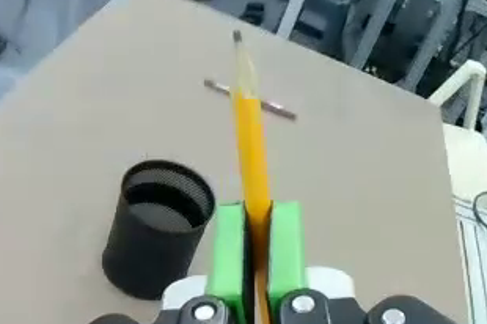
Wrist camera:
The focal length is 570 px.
- Could you tell me whether the pen holder seen at (165,208) would fit into a gap 17cm wide? Yes or no?
- yes
